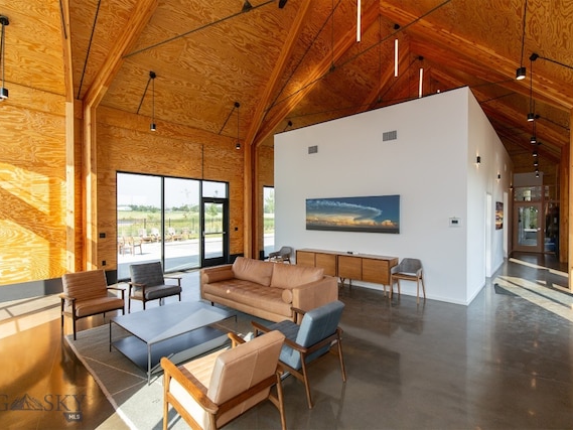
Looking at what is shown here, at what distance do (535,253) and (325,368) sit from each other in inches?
504

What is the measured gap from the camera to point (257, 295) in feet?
16.9

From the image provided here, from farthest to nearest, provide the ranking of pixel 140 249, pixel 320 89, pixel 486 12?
pixel 320 89, pixel 140 249, pixel 486 12

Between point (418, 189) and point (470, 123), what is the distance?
1.53 meters

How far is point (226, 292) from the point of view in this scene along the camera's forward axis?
5526 millimetres

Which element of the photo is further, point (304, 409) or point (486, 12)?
point (486, 12)

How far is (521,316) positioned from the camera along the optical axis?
5.38 m

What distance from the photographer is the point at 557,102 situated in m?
7.02

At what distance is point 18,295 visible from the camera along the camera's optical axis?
6.42 meters

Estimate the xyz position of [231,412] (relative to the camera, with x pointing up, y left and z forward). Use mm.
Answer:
(-1529, 429, 2546)

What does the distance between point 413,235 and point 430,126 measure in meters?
2.17

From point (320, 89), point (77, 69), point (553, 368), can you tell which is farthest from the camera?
point (320, 89)

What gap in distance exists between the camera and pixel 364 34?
842 cm

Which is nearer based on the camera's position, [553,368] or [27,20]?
[553,368]

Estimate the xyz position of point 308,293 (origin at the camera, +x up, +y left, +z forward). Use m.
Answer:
(-1.10, -0.31, 4.60)

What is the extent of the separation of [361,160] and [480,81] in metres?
4.70

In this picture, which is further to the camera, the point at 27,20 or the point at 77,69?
the point at 77,69

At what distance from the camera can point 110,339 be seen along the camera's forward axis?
4.18m

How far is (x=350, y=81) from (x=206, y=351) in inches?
344

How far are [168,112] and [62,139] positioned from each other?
8.16 feet

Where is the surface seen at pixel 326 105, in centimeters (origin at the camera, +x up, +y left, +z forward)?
(357, -131, 1069)

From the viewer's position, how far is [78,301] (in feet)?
15.8

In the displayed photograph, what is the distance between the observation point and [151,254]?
28.3 ft
